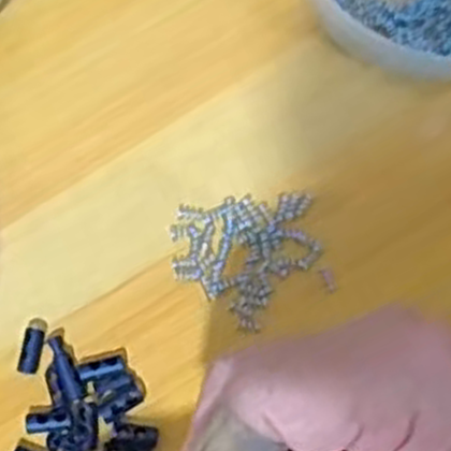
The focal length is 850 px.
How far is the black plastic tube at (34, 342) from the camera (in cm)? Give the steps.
Endpoints: (38, 317), (26, 374)
Actual size ≈ 2.3 cm
Apparent size = √((38 − 26)² + (374 − 317)²) = 58 px
Distance = focal length × actual size / apparent size = 850 × 2.3 / 58 = 33.7 cm
